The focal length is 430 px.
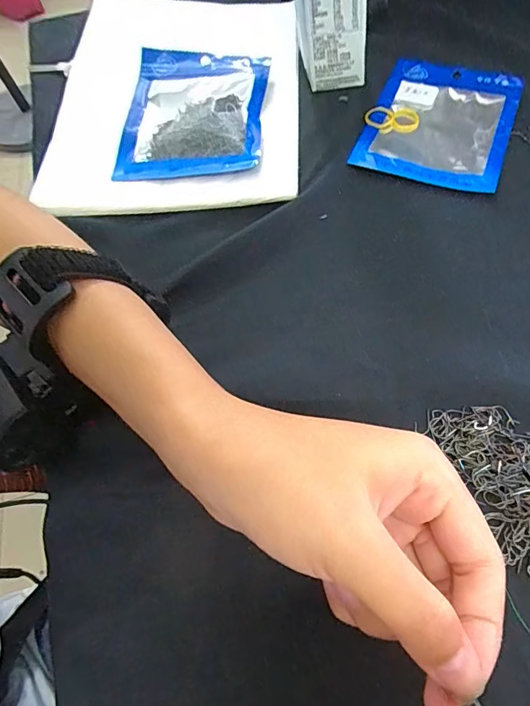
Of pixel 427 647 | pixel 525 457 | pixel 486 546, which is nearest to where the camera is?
pixel 427 647

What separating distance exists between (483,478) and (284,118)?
12.51 inches

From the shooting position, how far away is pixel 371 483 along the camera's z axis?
122 millimetres

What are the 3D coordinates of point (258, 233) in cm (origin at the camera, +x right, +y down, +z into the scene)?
(0.2, -6.8, 26.9)

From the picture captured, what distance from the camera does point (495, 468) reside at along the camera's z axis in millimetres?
175

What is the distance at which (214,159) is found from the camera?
30.6 cm

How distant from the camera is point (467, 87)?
0.321 meters

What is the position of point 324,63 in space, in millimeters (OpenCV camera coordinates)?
(51, -205, 332)

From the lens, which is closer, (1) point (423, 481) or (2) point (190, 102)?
(1) point (423, 481)

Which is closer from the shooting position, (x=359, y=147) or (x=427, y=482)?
(x=427, y=482)

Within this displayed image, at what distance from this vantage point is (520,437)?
0.180m

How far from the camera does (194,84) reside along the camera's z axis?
1.148 ft

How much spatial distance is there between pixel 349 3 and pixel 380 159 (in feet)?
0.338

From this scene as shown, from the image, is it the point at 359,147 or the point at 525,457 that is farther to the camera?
the point at 359,147

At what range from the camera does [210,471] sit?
0.130 m

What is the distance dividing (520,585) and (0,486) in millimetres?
398

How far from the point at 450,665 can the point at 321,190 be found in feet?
0.852

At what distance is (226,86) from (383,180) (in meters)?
0.139

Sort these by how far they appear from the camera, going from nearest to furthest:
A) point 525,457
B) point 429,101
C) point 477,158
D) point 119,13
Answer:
point 525,457 → point 477,158 → point 429,101 → point 119,13

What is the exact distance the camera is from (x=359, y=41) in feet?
1.056

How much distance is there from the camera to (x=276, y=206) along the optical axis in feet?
0.914

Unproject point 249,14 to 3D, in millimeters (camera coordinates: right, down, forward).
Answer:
(-3, -307, 444)

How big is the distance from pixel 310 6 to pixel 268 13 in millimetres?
160
